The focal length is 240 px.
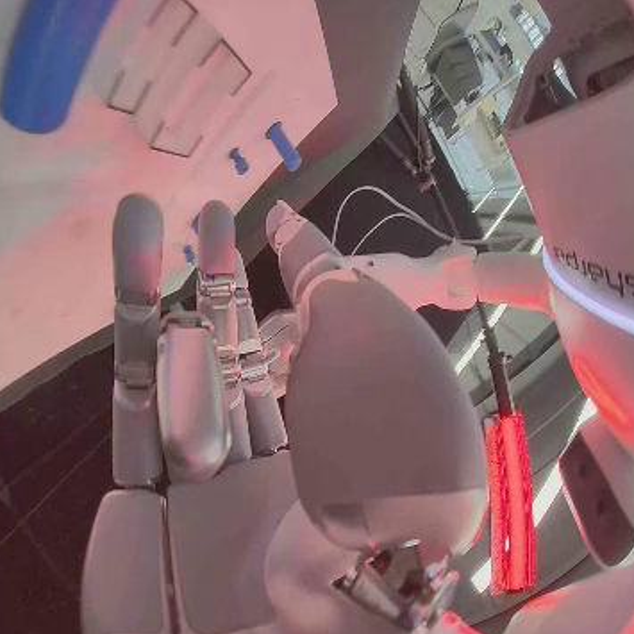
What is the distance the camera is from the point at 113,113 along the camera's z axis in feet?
0.27

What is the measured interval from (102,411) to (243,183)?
709 mm

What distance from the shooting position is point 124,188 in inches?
5.09

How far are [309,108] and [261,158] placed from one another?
0.08 m

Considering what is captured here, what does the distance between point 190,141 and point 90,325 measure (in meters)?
0.24

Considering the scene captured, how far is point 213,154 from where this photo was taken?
0.18 meters

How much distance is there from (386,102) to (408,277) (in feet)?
1.02

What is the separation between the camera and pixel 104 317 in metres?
0.24

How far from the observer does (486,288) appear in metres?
0.44

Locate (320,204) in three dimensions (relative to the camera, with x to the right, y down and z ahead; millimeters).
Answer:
(15, -288, 738)

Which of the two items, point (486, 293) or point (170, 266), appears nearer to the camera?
point (170, 266)

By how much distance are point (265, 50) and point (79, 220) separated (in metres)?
0.17

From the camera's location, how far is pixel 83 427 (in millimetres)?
458

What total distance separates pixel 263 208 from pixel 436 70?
1.75 m

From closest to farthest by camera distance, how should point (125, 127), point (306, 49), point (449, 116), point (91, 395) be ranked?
point (125, 127)
point (306, 49)
point (91, 395)
point (449, 116)

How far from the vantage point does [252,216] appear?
426 mm

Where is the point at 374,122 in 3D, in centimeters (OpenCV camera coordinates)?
(14.0, -35.7, 48.0)

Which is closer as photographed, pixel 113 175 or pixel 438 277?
pixel 113 175

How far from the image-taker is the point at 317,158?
0.42 m

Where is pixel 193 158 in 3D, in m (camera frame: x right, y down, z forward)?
(-0.102, -0.109, 0.168)

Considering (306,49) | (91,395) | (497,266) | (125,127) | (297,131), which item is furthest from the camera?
(91,395)

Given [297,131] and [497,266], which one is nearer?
[297,131]

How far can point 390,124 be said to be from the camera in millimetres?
683
